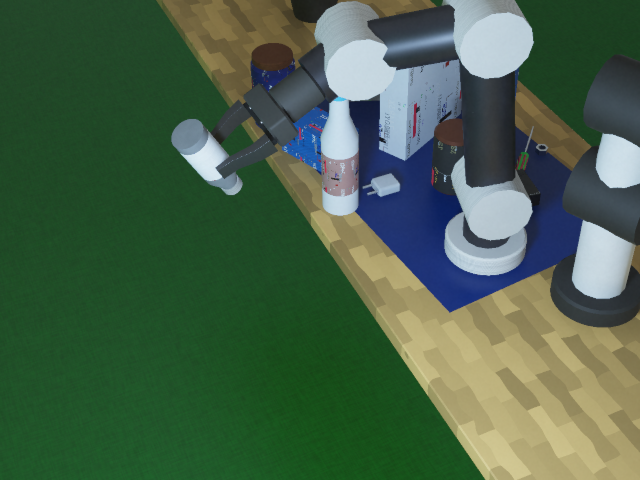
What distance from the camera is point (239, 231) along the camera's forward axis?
2.599m

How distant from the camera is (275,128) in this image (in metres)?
1.373

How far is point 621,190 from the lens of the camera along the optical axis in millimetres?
1342

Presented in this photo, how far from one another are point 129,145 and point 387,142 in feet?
4.210

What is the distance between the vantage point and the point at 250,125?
1874 millimetres

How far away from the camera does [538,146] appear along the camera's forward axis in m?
1.787

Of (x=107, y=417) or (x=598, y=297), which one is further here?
(x=107, y=417)

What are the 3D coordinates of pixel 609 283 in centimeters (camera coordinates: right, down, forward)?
(41.2, 6.2, 145.4)

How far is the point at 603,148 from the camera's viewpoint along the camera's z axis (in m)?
1.342

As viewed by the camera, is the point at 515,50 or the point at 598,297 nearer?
the point at 515,50

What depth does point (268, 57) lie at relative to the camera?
5.811ft

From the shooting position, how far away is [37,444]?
2.118 m

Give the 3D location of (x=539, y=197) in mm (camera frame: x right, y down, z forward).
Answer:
(359, -70, 1673)

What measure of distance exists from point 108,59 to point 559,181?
6.234ft

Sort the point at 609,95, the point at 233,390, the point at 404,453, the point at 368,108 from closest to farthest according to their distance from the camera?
the point at 609,95
the point at 368,108
the point at 404,453
the point at 233,390

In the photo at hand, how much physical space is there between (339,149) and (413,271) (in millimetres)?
221

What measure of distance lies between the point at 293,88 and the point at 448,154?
368 millimetres

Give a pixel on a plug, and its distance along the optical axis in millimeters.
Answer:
(384, 185), 1704 millimeters
